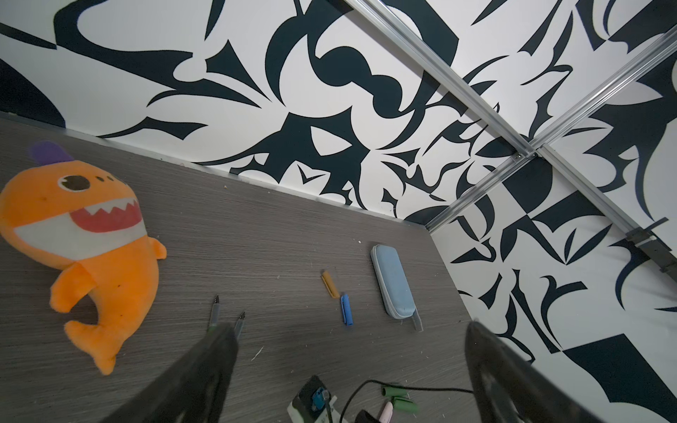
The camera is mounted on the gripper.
When the white-pink pen at x=389, y=404 is moved to the orange shark plush at x=71, y=221, does it go right or left in the photo? Return JSON. -> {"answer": "left"}
Considering only the image's vertical axis, to reach the orange shark plush at x=71, y=221, which way does the white-pink pen at x=389, y=404 need to move? Return JSON. -> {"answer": "up"}
Is the white-pink pen at x=389, y=404 at a smaller or larger distance from the camera than the orange shark plush at x=71, y=221? Say closer or farther. Return JSON. -> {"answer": "farther"}
